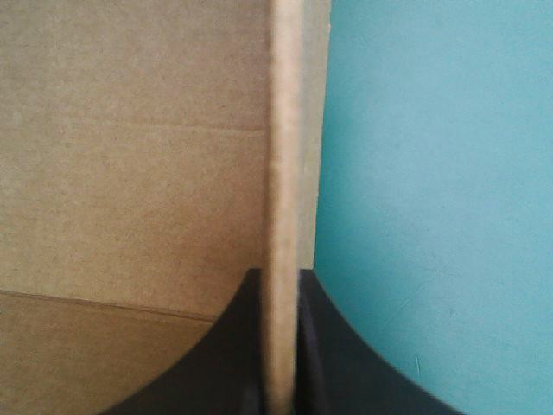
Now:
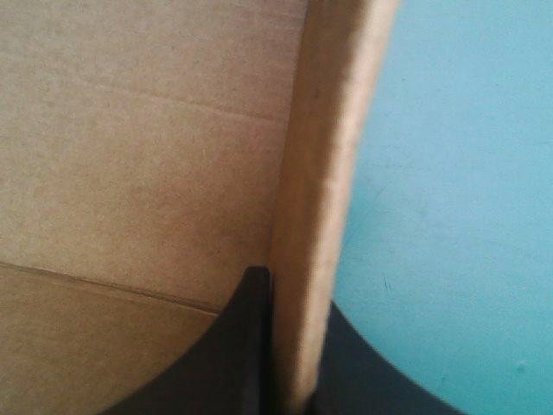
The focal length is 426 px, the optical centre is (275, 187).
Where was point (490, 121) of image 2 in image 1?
[509, 248]
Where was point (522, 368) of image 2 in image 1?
out of view
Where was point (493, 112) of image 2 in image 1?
[512, 242]
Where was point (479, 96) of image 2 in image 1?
[501, 228]
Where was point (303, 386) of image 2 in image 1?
on the gripper
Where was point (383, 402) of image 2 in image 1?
on the gripper
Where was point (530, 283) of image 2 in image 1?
[537, 385]
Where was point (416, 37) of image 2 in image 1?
[455, 179]
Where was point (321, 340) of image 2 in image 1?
on the gripper
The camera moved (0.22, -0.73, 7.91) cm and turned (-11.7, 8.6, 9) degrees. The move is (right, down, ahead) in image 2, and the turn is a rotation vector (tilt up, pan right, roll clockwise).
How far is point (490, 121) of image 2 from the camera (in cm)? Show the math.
Same point in image 1: (509, 248)
Lens distortion: small
Corrected for the turn = (509, 248) rotated by (11.7, -8.6, -9) degrees = (431, 130)
Shift in x = 431 - 490 = -59 px
Pixels from centre = 431 - 275 = 156 px
Depth = (focal length × move right - pixels from centre × move ahead) / shift = (426 × 0.22 - 156 × 7.91) / (-59) = (93.72 - 1233.96) / (-59) = -1140.24 / (-59) = 19.3 cm
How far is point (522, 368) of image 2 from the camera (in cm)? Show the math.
Same point in image 1: out of view, so can't triangulate
Depth by eye ≈ 20.6 cm
